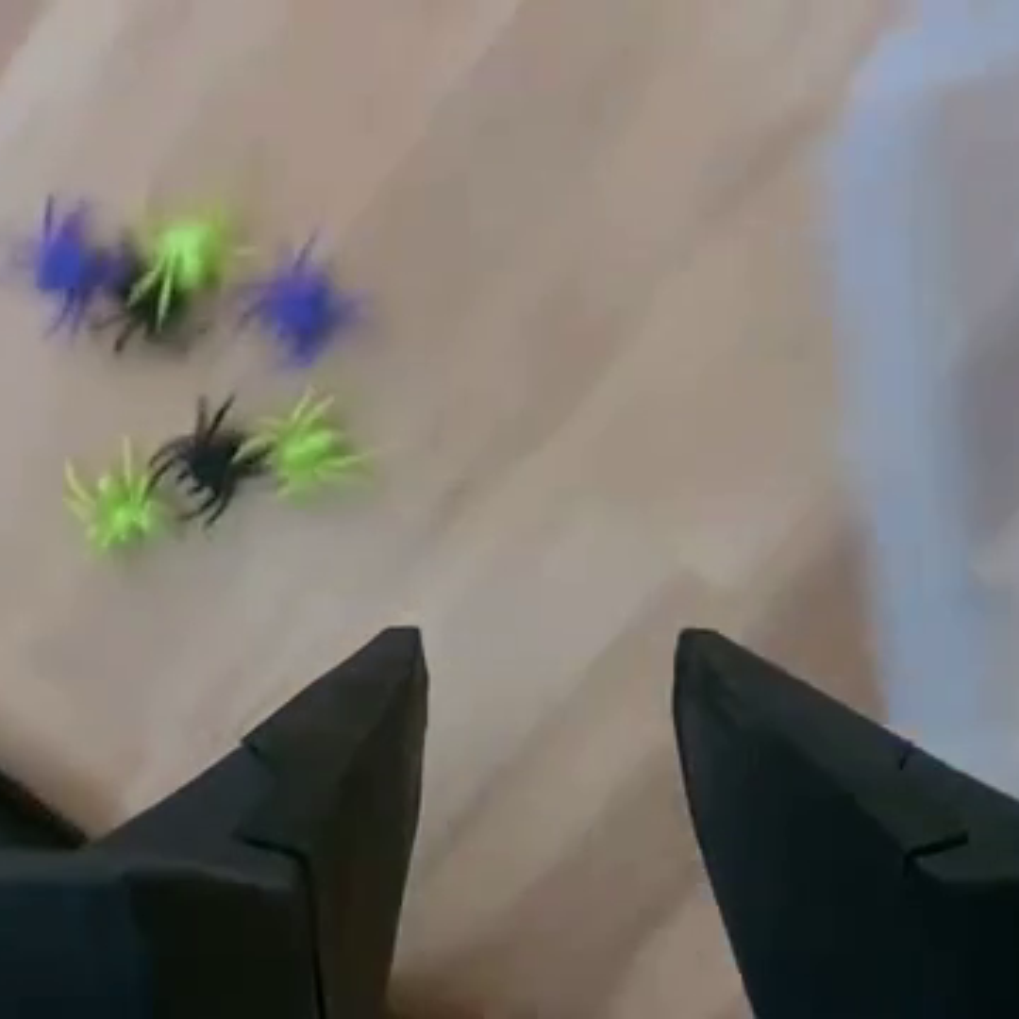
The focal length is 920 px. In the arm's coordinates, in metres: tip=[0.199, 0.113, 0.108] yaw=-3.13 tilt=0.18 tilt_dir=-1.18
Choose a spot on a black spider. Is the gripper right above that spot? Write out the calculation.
Black spider: pixel (208, 462)
Where the gripper would land: (551, 497)
Offset right in the picture ≈ -0.091 m
Offset up in the picture ≈ 0.009 m
Picture right, in the arm's axes = (cos(yaw), sin(yaw)) = (cos(-3.13), sin(-3.13)) = (-1.000, -0.012)
Picture up, in the arm's axes = (-sin(yaw), cos(yaw)) = (0.012, -1.000)
Move = offset right × picture right + offset up × picture up = -0.091 × (-1.000, -0.012) + 0.009 × (0.012, -1.000) = (0.091, -0.008) m
New position = tip + move = (0.199, 0.113) + (0.091, -0.008) = (0.290, 0.105) m
Distance to move = √(0.091² + (-0.008)²) = 0.091 m
Lined up (within 0.02 m)? 0.091 ≥ 0.02, so no
